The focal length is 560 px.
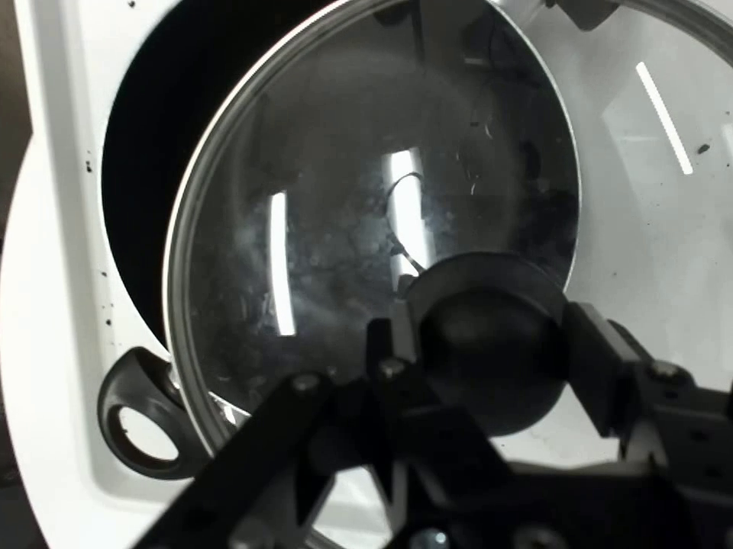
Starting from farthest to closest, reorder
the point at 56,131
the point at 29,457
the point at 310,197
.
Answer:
the point at 29,457, the point at 56,131, the point at 310,197

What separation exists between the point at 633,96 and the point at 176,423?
0.332 meters

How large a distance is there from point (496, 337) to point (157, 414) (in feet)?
0.772

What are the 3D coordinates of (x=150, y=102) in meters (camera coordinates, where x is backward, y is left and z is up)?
(-0.326, 0.124, 0.099)

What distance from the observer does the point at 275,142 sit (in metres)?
0.223

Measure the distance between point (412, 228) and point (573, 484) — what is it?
14.3 cm

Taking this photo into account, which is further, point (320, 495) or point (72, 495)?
point (72, 495)

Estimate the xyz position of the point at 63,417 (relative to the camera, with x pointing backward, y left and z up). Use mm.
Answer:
(-496, 262, -124)

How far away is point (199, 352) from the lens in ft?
0.778

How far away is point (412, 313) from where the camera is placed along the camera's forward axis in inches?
6.21

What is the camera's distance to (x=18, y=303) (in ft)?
1.561

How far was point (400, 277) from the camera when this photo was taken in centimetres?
22.5

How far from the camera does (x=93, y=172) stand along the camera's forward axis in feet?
1.407

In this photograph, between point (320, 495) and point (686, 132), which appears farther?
point (686, 132)

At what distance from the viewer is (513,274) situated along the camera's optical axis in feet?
0.579

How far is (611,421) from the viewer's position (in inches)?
5.34

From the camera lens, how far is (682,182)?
33.9 cm

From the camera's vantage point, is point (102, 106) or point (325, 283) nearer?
point (325, 283)

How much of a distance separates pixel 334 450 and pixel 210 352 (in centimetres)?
13.5

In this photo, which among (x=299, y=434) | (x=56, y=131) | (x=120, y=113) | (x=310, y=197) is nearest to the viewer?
(x=299, y=434)

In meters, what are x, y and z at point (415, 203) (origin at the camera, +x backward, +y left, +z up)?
(-0.223, -0.020, 0.029)

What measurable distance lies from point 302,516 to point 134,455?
269 millimetres

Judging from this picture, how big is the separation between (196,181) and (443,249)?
0.332 ft
